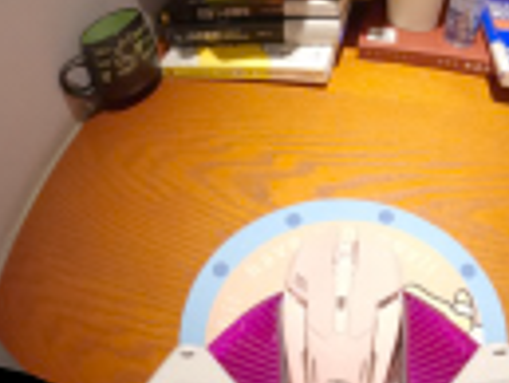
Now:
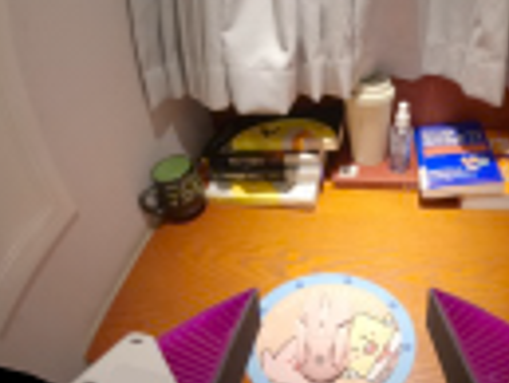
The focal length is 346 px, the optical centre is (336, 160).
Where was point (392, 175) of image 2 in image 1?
[450, 48]
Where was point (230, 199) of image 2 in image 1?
[196, 70]
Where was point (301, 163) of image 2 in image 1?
[310, 14]
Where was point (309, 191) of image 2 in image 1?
[320, 57]
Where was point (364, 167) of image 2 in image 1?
[408, 33]
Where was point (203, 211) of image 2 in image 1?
[153, 90]
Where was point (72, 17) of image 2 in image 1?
out of view
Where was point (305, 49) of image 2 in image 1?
out of view
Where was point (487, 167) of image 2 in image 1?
out of view
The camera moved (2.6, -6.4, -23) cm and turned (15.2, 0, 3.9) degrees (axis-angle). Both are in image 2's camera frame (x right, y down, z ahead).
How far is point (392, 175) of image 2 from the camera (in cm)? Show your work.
In image 1: (450, 48)
Lens distortion: too large to triangulate
Depth: about 62.6 cm
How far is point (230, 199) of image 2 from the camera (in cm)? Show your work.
In image 1: (196, 70)
Lens distortion: too large to triangulate
Depth: about 61.8 cm
